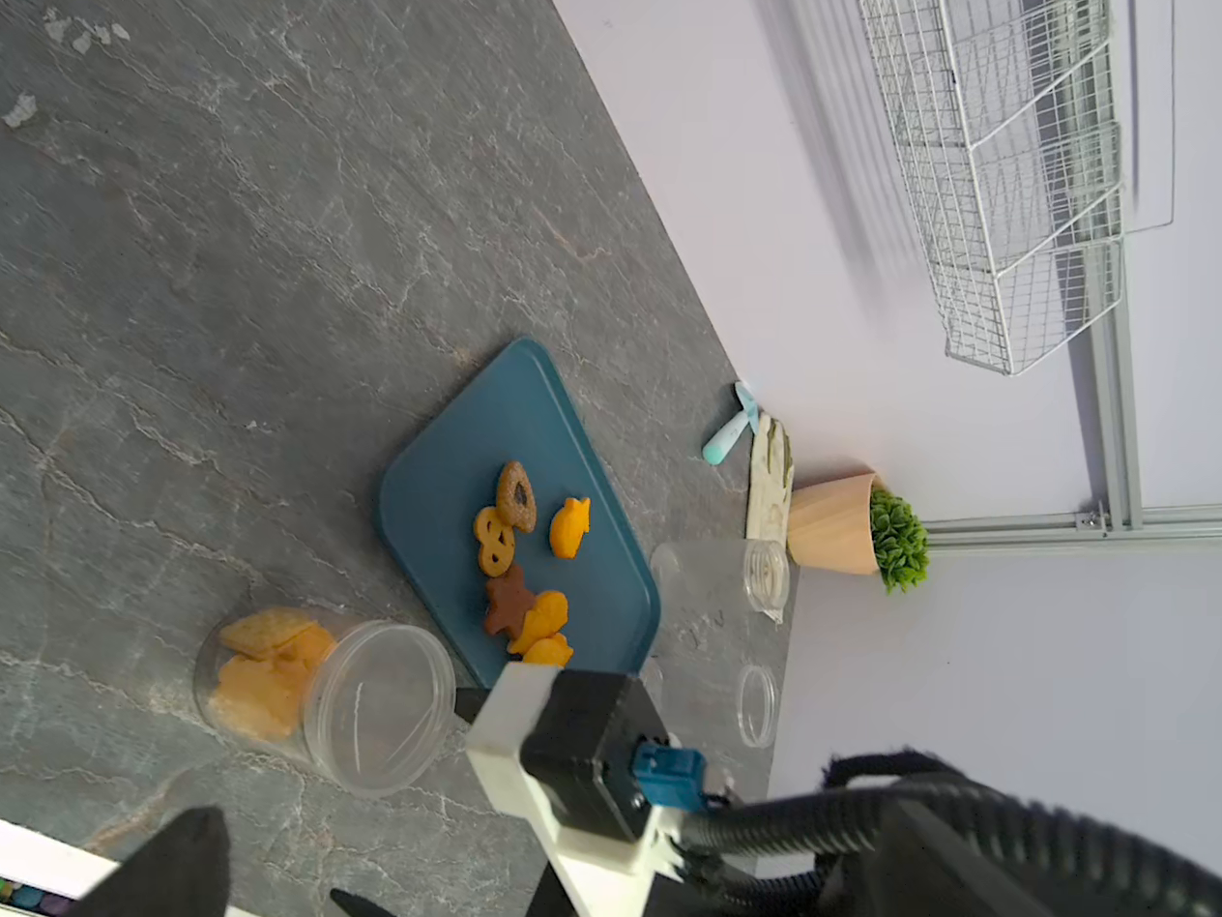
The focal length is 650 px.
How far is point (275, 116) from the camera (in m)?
0.38
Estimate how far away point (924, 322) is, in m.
0.74
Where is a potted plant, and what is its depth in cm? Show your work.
Pixel: (858, 530)
Edge pixels: (849, 572), (875, 474)
Size in pixels = √((875 - 849)² + (572 - 474)²) = 101 px
Physical size ≈ 13.0 cm
Distance = focal length · physical size / size in pixels = 650 · 13.0 / 101 = 83.7 cm
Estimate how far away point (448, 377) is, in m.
0.47
